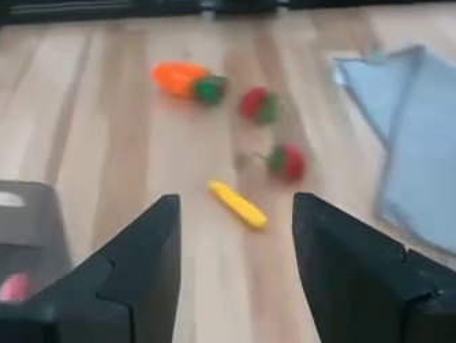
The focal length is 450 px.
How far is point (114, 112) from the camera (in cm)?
51.1
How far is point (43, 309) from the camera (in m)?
0.036
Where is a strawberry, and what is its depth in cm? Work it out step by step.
Location: (286, 160)
Edges: (266, 162), (305, 162)
Apparent span = 305 - 266 = 39 px
Physical span ~ 3.7 cm
Distance = focal length * physical span / apparent span = 450 * 3.7 / 39 = 42.7 cm
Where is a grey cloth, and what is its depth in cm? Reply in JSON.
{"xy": [447, 123], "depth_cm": 46.8}
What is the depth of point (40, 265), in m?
0.375
